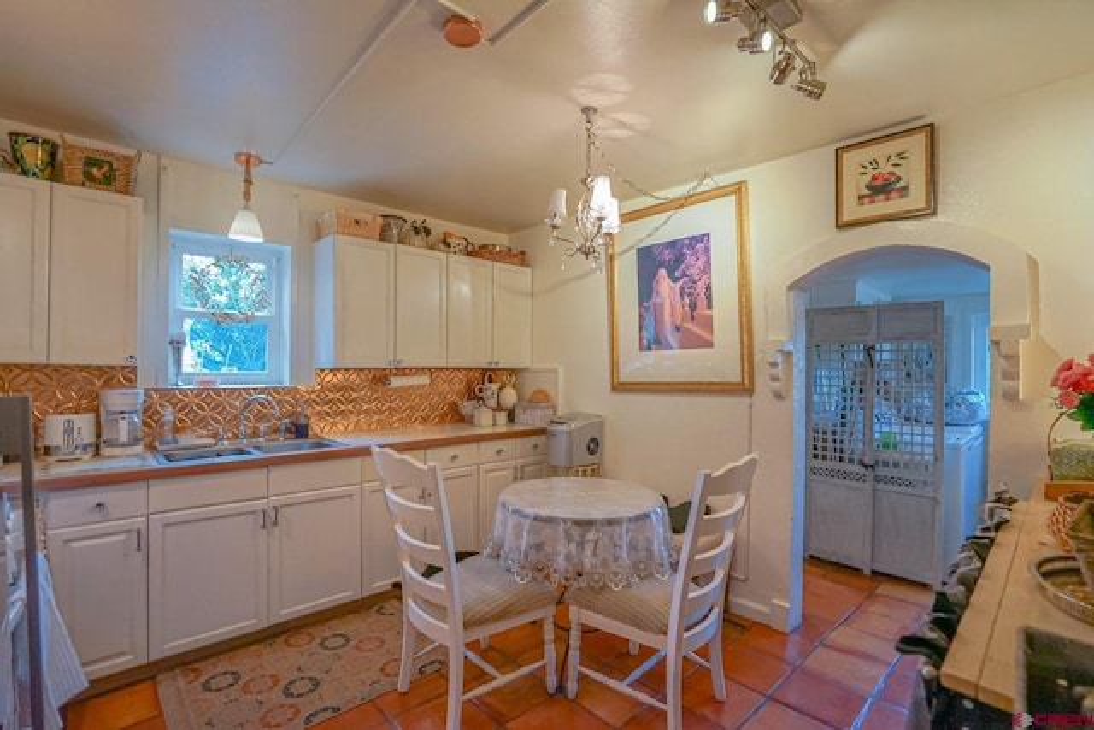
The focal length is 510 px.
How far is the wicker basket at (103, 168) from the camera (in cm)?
234.6
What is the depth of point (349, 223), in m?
3.133
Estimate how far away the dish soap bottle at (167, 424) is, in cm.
270.1
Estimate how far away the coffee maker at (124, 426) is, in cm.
244.1
